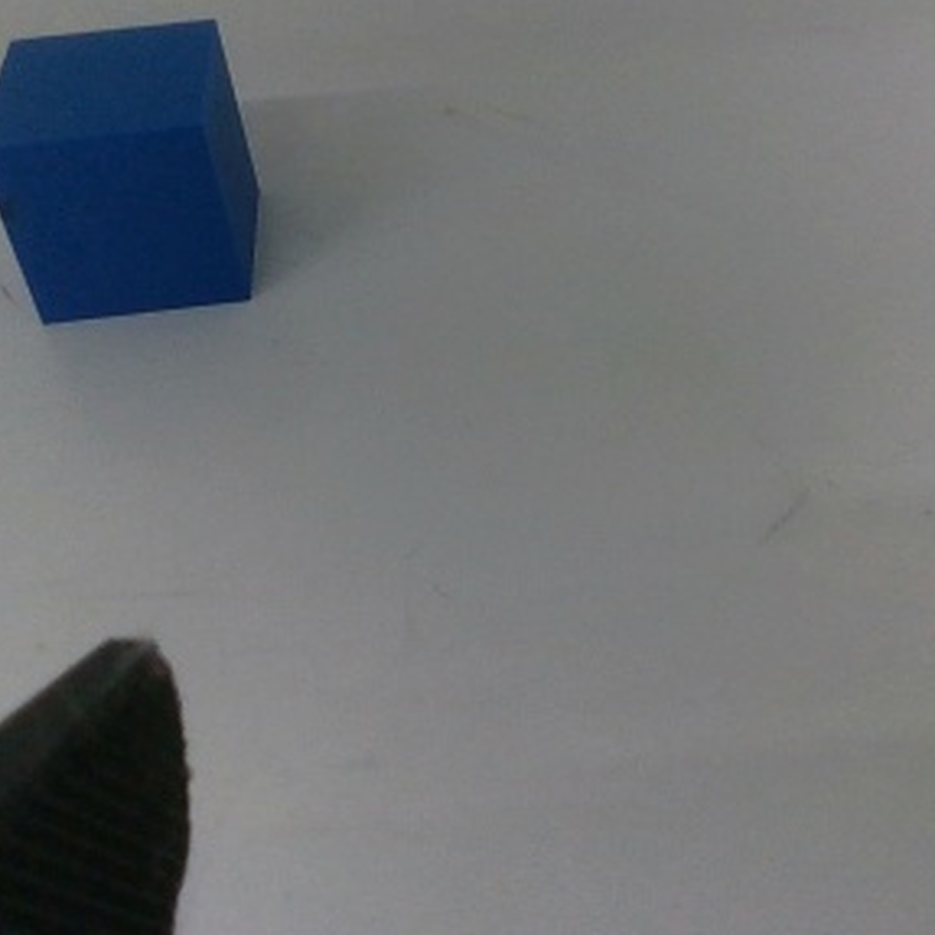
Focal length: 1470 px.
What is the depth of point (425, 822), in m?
0.256
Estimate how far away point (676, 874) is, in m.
0.246
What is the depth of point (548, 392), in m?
0.338
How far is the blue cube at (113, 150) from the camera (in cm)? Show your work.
Actual span ≈ 7.0 cm
Opposite edges: (100, 34), (132, 312)
Span in pixels = √((132 - 100)² + (312 - 34)²) = 280 px
Depth = focal length · actual span / span in pixels = 1470 · 7.0 / 280 = 36.8 cm
